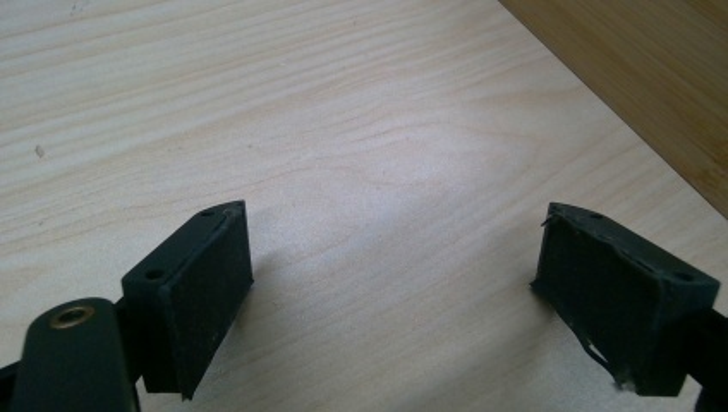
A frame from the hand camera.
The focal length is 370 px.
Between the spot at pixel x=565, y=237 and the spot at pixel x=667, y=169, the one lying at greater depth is the spot at pixel x=667, y=169.
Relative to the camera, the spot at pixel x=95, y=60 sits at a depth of 14 centimetres.
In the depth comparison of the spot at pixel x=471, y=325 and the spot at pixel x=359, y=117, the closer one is the spot at pixel x=471, y=325.
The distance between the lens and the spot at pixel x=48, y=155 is 12 centimetres.
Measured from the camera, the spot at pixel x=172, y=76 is 14 centimetres away.
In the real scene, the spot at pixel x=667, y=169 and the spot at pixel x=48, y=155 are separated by 20 centimetres, point to point.
